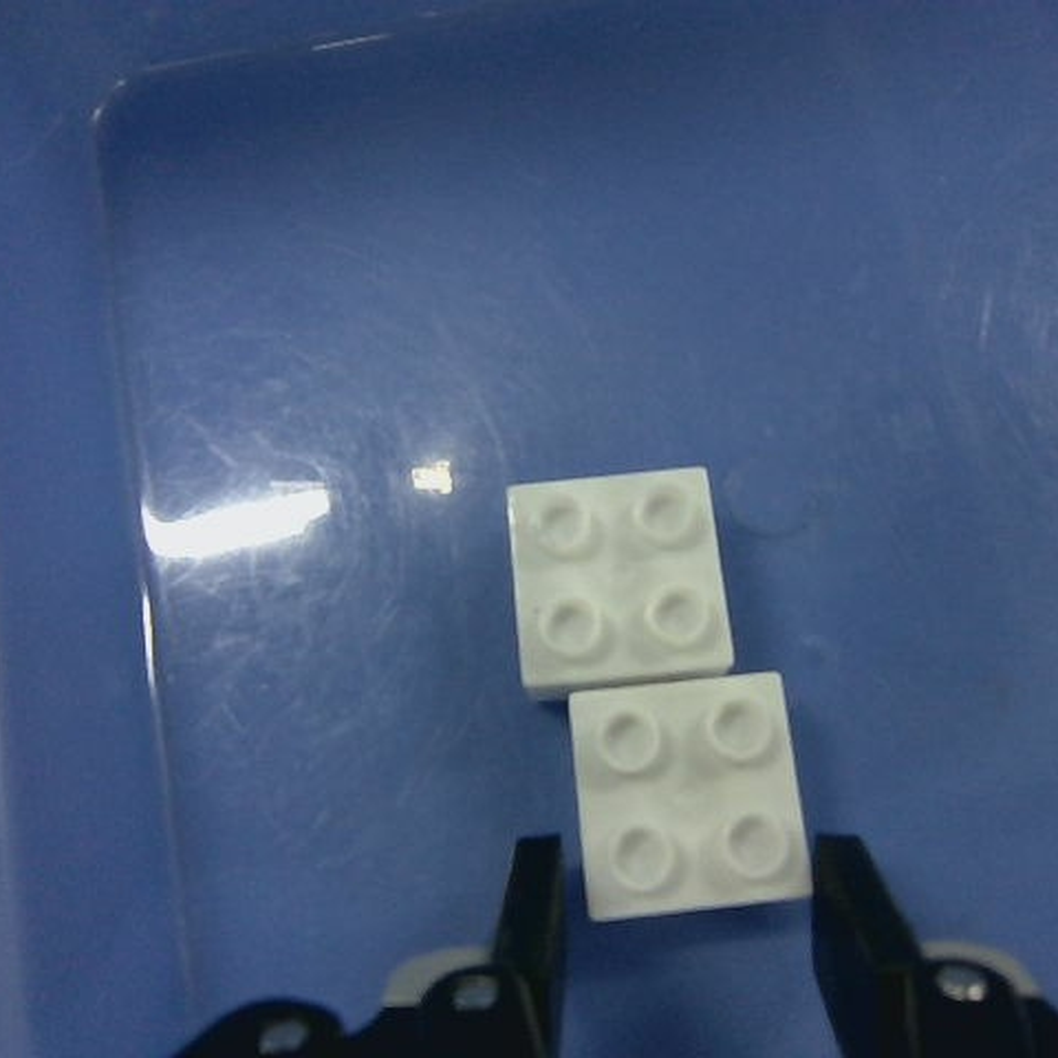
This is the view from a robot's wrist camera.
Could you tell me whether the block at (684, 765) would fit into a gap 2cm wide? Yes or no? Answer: No
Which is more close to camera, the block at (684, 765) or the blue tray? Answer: block
